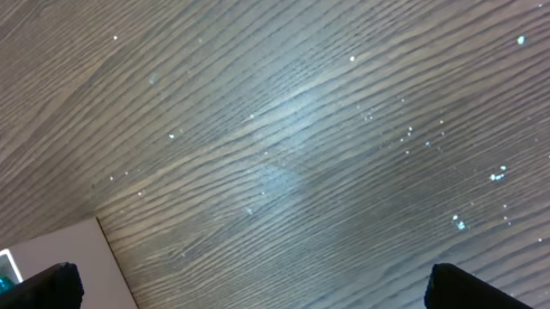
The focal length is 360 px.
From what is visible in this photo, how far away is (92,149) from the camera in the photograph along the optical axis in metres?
0.346

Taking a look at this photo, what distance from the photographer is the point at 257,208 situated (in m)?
0.322

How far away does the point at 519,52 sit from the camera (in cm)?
28.3

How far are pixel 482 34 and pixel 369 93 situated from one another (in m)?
0.093

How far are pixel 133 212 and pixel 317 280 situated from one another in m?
0.182

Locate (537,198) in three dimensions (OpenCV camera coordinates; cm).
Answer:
(19.7, 3.3, 28.7)

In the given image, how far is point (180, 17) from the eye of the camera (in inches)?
12.74

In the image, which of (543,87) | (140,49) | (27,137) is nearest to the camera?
(543,87)

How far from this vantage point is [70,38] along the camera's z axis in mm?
343

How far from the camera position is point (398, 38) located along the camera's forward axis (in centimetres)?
29.6

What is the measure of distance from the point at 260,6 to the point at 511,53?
7.84 inches

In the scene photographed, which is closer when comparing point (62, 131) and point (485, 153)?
point (485, 153)

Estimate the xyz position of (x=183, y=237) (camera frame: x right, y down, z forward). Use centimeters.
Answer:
(-8.6, 7.8, 33.5)

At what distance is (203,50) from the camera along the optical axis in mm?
322

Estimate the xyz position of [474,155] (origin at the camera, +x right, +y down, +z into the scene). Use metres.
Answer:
(0.154, 0.000, 0.292)

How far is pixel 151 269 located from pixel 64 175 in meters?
0.131

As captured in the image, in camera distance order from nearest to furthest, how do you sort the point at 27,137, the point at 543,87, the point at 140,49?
the point at 543,87
the point at 140,49
the point at 27,137

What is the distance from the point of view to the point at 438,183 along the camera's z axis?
0.297 m

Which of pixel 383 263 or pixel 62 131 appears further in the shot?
pixel 62 131

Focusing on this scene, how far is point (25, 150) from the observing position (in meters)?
0.359

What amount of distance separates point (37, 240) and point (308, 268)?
22.4cm

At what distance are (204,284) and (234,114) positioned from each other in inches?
6.30

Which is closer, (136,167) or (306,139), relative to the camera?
(306,139)
